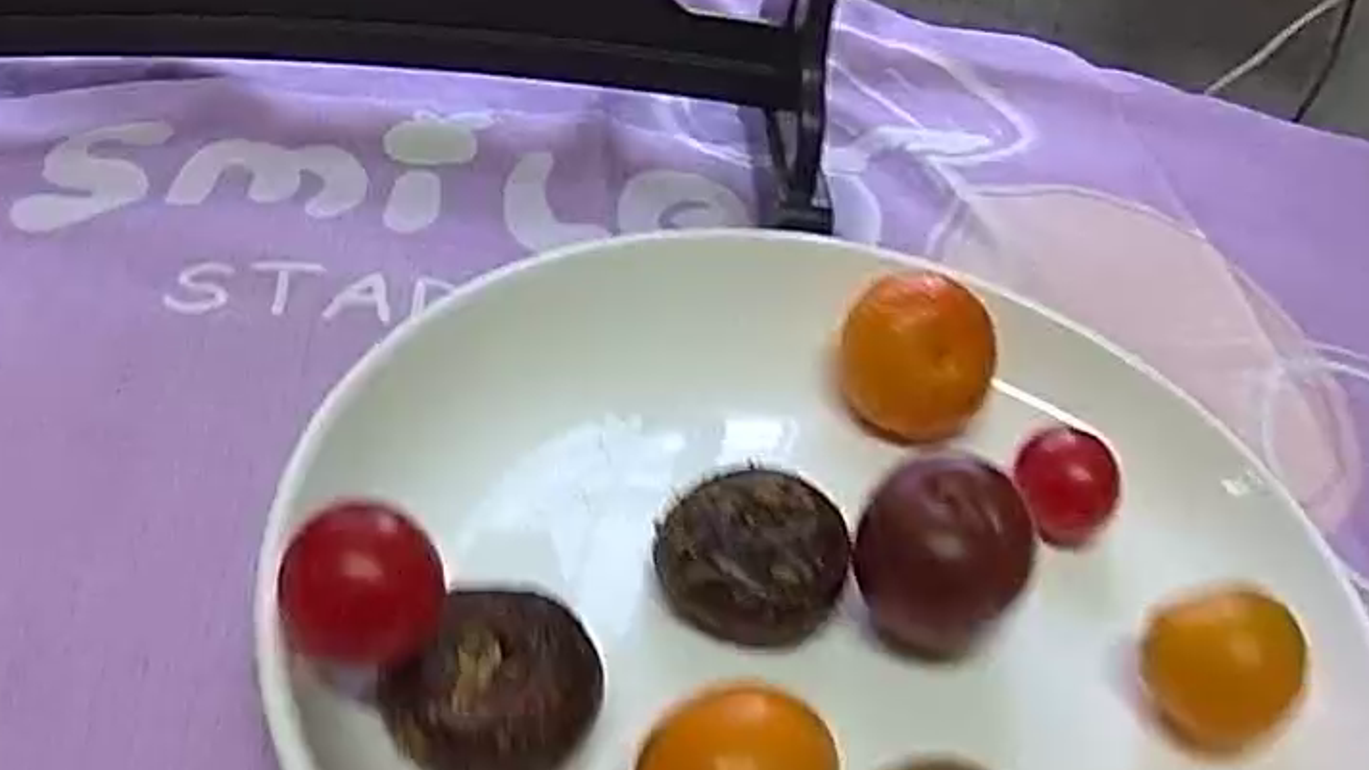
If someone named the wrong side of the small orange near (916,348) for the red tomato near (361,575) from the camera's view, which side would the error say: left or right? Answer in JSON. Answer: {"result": "right"}
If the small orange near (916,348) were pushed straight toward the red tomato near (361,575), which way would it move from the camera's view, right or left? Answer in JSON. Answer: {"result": "left"}
